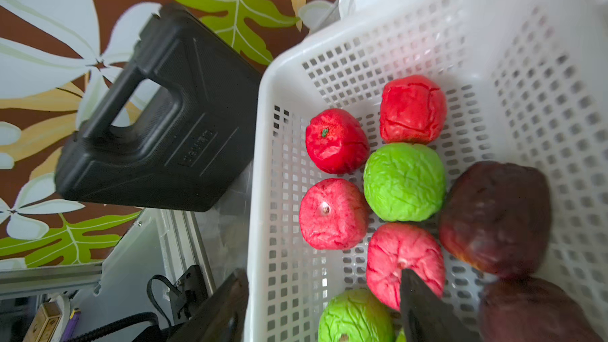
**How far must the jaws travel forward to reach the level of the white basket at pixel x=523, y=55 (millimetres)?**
Around 130 mm.

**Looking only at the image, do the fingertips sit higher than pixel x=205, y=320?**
Yes.

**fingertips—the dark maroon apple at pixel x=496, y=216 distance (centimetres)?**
Around 13.9 cm.

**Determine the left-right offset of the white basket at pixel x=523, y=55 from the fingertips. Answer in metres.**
Right 0.159 m.

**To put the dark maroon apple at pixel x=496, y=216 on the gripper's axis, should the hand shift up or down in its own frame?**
Down.

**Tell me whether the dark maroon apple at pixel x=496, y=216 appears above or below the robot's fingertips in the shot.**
Above.

